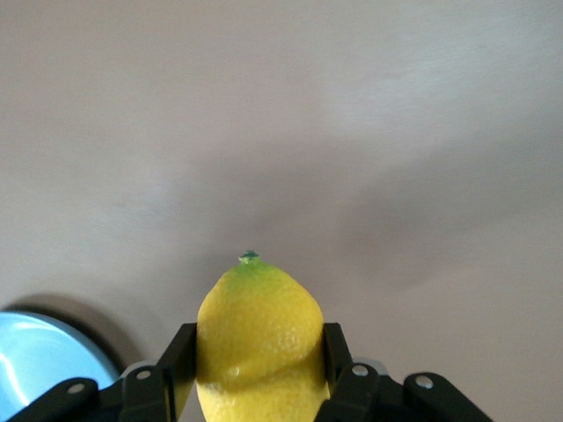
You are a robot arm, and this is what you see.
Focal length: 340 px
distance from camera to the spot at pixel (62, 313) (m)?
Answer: Roughly 0.335 m from the viewpoint.
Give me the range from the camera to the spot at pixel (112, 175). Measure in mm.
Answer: I'd say 293 mm.
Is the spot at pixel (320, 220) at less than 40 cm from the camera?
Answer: Yes.
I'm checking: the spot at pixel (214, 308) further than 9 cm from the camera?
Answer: Yes.
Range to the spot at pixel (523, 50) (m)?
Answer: It's roughly 0.222 m from the lens.
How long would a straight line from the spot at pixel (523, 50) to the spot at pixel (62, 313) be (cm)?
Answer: approx 44.5 cm
